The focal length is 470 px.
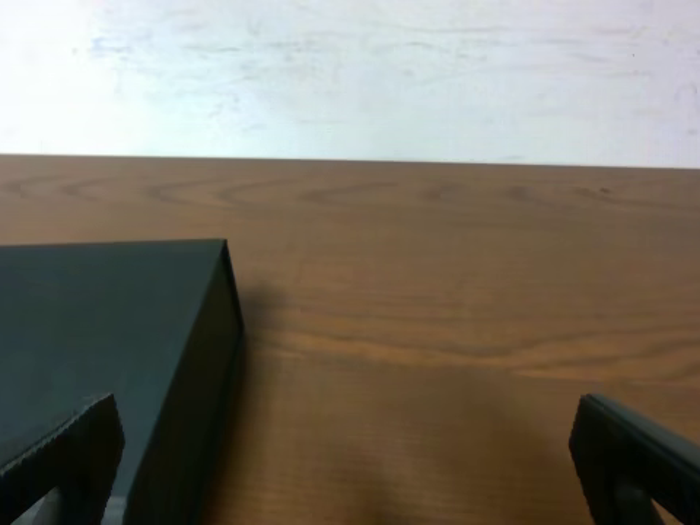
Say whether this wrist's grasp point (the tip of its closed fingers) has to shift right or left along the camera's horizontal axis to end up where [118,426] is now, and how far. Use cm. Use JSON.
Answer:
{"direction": "left", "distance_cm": 4.5}

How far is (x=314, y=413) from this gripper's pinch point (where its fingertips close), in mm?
215

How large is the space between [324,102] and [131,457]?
1.570 ft

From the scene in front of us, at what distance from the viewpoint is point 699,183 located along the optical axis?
21.15 inches

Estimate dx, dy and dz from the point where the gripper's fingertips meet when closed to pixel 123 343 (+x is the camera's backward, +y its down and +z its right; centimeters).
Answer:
(-14.0, 0.6, -11.2)

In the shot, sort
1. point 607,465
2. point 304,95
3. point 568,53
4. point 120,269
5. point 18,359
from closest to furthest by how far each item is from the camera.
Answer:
point 607,465, point 18,359, point 120,269, point 568,53, point 304,95

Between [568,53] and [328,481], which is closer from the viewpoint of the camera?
[328,481]

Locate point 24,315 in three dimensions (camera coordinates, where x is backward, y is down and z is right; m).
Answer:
(-0.256, 0.029, -0.179)

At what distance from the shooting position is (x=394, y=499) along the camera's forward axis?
9.98 inches

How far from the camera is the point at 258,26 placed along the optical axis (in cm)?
53.2

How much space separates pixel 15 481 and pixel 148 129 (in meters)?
0.637

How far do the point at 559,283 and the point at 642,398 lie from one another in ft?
0.394

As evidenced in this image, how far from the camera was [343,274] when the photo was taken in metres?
0.418

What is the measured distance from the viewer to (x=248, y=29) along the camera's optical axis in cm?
53.6

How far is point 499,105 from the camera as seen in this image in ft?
1.818

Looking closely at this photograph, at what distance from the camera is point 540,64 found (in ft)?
1.716

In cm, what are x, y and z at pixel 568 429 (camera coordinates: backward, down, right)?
(-28.5, 10.0, 13.1)

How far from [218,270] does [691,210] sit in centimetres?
47.8

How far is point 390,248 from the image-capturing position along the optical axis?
44.8 cm

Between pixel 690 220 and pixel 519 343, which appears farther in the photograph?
pixel 690 220

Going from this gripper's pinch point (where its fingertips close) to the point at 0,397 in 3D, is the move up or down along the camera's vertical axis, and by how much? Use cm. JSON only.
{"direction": "down", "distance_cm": 2.7}

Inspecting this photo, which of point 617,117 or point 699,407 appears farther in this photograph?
point 617,117

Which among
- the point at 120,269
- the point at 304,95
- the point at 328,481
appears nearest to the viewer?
the point at 328,481

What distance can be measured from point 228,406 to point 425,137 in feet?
1.352

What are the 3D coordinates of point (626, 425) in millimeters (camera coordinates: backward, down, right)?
(-81, 28, 47)

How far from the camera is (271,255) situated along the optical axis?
0.445 meters
